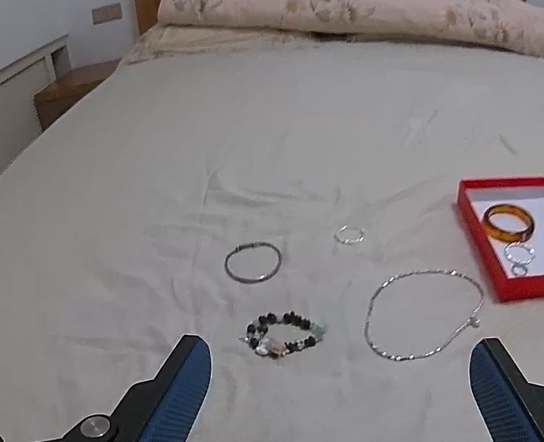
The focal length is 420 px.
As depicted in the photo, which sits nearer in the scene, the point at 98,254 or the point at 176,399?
the point at 176,399

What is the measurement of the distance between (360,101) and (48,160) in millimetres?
739

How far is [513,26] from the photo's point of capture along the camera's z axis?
3.992 ft

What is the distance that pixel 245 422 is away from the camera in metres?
0.345

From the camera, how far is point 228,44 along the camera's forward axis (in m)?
1.454

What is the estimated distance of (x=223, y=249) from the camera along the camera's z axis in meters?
0.545

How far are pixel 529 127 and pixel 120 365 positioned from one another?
864 mm

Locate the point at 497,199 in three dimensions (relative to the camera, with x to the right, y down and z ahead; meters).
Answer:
(0.328, -0.033, 0.554)

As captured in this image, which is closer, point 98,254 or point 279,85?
point 98,254

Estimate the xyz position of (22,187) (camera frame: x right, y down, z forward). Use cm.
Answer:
(-54.0, -7.2, 79.2)

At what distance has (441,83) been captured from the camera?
1002mm

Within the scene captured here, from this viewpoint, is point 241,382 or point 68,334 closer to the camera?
point 241,382

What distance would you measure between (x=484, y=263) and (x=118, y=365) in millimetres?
436

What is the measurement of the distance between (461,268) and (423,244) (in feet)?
0.199

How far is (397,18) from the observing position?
1302mm

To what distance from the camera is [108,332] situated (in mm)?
447

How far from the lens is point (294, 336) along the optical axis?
417mm

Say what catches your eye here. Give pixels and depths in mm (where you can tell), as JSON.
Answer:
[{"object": "bed", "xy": [330, 121], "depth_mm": 841}, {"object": "amber bangle", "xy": [510, 223]}]
